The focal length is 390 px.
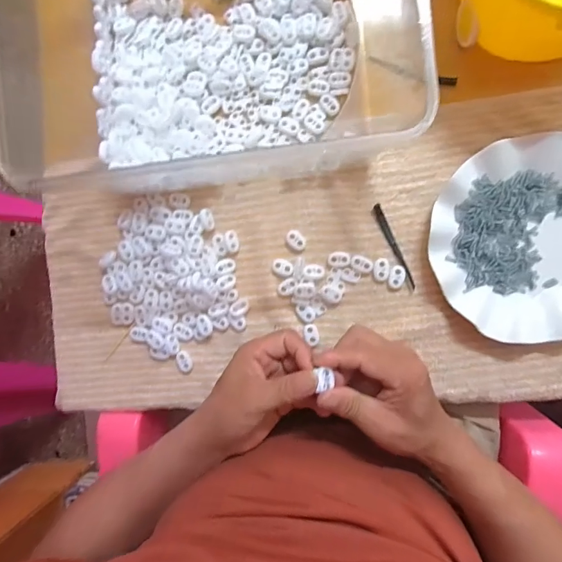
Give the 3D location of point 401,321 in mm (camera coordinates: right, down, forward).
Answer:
(119, 40, 387)

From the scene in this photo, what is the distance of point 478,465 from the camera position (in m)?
0.333

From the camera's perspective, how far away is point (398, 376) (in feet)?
1.003

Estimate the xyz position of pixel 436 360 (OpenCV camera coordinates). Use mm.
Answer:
(155, 79, 388)

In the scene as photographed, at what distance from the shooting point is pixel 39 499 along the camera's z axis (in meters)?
0.776

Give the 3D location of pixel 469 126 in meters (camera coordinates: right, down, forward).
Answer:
(0.182, -0.150, 0.379)

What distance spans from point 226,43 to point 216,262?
0.724ft

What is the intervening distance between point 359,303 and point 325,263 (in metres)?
0.053

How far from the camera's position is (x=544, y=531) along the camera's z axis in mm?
337

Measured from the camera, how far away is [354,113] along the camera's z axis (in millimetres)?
382

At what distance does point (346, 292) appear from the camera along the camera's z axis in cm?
39.8

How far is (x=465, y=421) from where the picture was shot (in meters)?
0.416

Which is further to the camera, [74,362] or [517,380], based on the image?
[74,362]

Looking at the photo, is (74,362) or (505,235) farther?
(74,362)

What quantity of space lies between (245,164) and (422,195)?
176 millimetres

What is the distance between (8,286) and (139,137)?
0.835m

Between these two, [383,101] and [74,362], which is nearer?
[383,101]

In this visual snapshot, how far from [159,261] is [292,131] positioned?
19.0cm

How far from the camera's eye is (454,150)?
38.2 centimetres

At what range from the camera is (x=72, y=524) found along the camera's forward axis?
388mm

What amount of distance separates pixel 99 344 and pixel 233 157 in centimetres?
27.5
